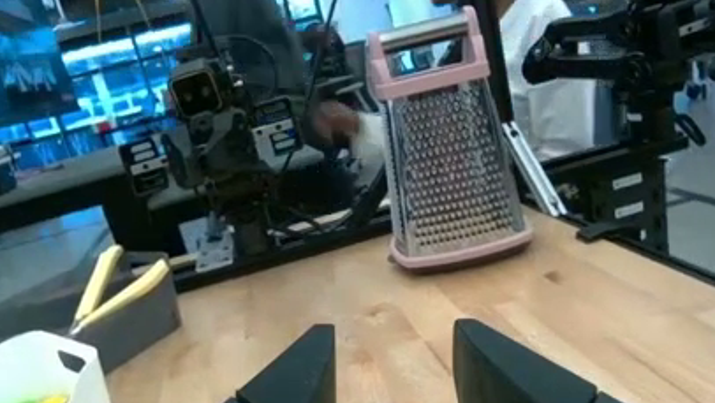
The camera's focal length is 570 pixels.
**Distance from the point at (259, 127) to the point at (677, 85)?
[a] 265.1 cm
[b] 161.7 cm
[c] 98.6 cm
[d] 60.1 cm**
d

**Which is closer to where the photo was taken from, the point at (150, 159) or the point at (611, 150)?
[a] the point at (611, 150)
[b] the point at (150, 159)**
b

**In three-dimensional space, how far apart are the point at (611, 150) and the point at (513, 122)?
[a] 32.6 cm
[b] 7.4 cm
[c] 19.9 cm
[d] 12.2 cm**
c

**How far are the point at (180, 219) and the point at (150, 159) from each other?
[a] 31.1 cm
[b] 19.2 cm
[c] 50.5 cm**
c

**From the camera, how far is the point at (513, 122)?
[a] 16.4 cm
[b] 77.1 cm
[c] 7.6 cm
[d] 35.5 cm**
b

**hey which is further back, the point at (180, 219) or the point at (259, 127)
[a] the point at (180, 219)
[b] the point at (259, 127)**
a

